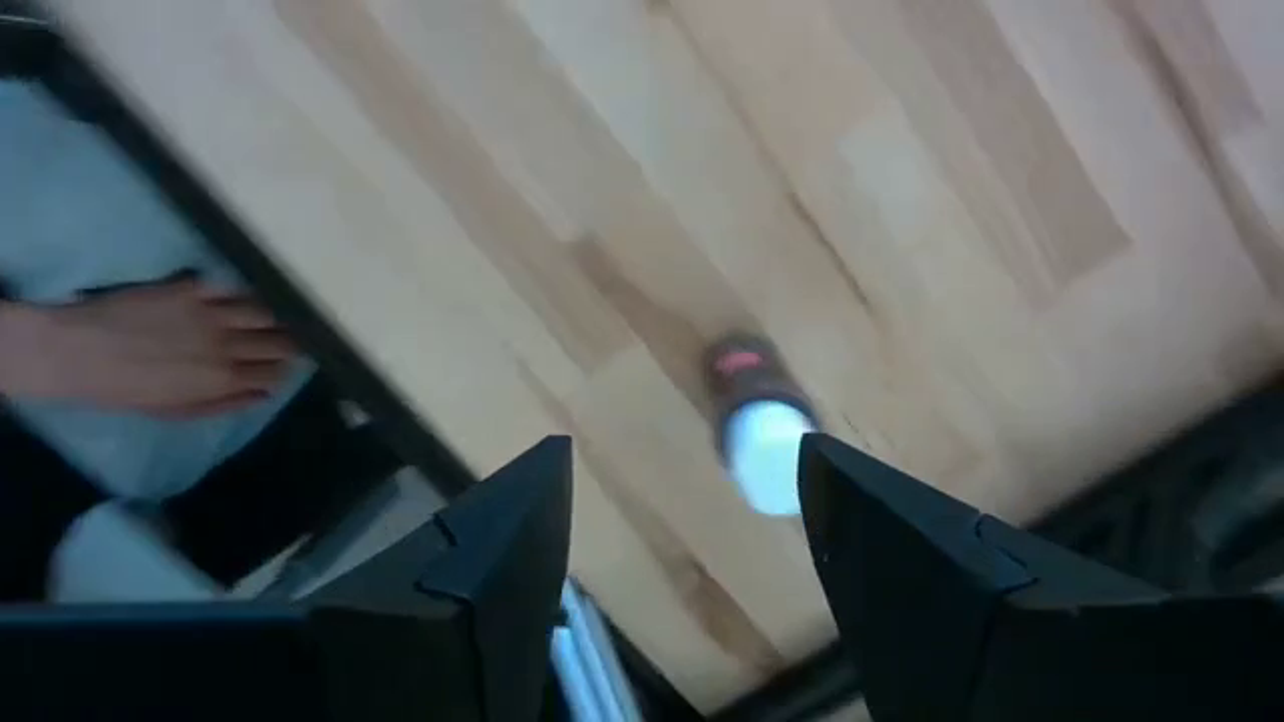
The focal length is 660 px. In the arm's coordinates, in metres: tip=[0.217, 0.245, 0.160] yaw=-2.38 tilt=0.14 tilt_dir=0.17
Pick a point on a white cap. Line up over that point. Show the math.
White cap: pixel (769, 424)
Where the gripper would land: (711, 291)
Offset right in the picture ~ 0.017 m
Offset up in the picture ~ -0.021 m
Picture right, in the arm's axes = (cos(yaw), sin(yaw)) = (cos(-2.38), sin(-2.38)) = (-0.724, -0.690)
Picture up, in the arm's axes = (-sin(yaw), cos(yaw)) = (0.690, -0.724)
Move = offset right * picture right + offset up * picture up = 0.017 * (-0.724, -0.690) + (-0.021) * (0.690, -0.724) = (-0.027, 0.003) m
Goal = tip + move = (0.217, 0.245) + (-0.027, 0.003) = (0.190, 0.248) m
Length of the move = sqrt((-0.027)**2 + 0.003**2) = 0.027 m
Lined up to begin with (within 0.02 m)? 0.027 >= 0.02, so no
